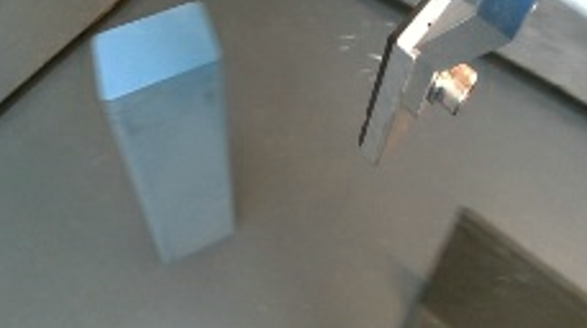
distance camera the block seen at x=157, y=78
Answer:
Around 13.5cm.
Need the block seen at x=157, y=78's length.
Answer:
Around 10.0cm.
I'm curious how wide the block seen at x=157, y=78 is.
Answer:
Around 3.9cm.
